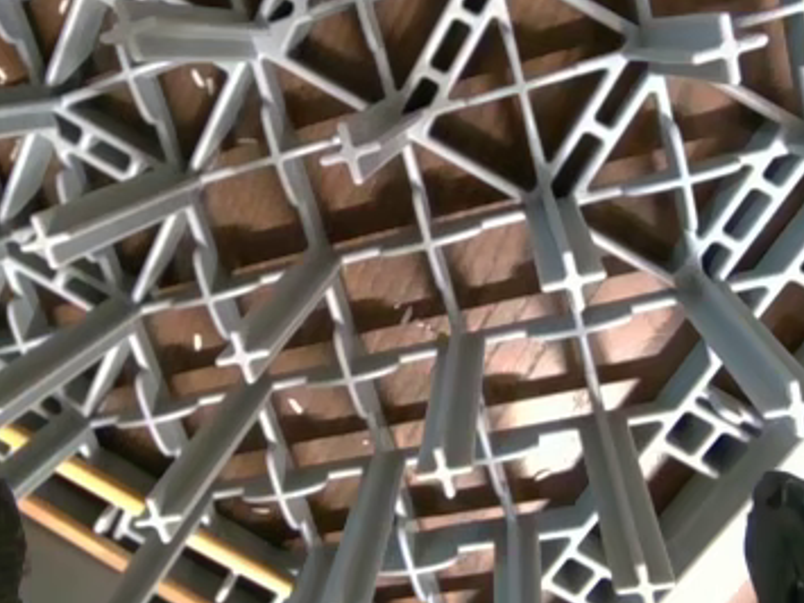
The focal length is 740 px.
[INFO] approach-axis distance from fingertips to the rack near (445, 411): 10.6 centimetres
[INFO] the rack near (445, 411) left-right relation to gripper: right
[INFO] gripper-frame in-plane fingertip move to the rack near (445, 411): right: 2.1 centimetres; down: 5.5 centimetres
